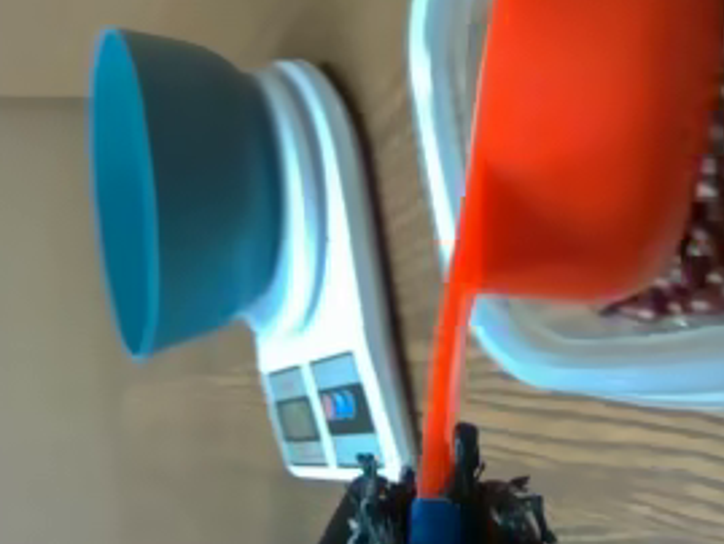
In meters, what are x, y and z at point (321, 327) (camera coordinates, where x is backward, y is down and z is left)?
(-0.436, 0.026, 0.018)

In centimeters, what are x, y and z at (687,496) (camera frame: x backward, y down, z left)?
(-24.9, 6.5, -9.4)

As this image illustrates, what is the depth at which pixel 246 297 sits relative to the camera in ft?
1.433

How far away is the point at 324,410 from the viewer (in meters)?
0.455

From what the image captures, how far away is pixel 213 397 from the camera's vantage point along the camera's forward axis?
2.411 ft

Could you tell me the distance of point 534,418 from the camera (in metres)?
0.316

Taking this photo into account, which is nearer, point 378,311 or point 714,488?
point 714,488

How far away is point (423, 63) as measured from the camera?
0.704ft

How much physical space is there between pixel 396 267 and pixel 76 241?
0.887 m

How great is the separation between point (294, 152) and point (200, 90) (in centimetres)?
5.0

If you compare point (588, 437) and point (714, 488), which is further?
point (588, 437)

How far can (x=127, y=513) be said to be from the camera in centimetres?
117.7

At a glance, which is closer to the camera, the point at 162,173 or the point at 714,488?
the point at 714,488

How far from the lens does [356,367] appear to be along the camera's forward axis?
16.04 inches

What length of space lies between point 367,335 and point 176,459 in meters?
0.536

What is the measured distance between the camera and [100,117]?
20.13 inches

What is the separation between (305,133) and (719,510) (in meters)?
0.252

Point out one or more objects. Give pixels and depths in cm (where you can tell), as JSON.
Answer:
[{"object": "red scoop", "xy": [588, 87]}, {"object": "bowl", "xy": [168, 184], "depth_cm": 38.1}]
